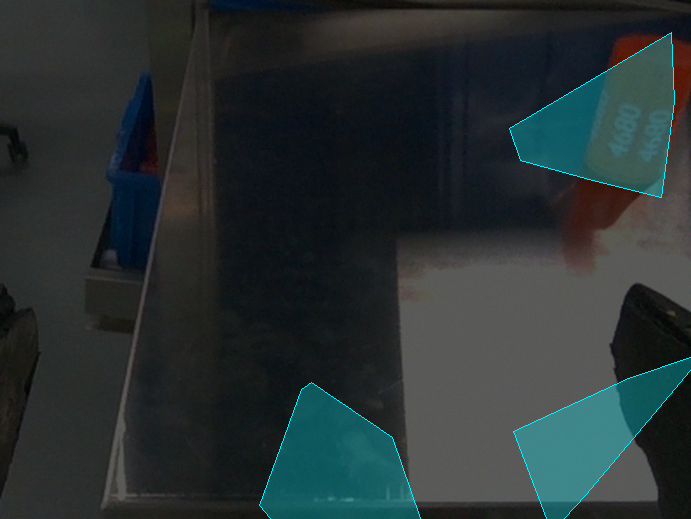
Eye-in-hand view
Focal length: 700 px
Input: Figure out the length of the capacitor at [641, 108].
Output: 9.4 centimeters
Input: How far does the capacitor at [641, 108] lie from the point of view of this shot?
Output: 41.7 centimeters
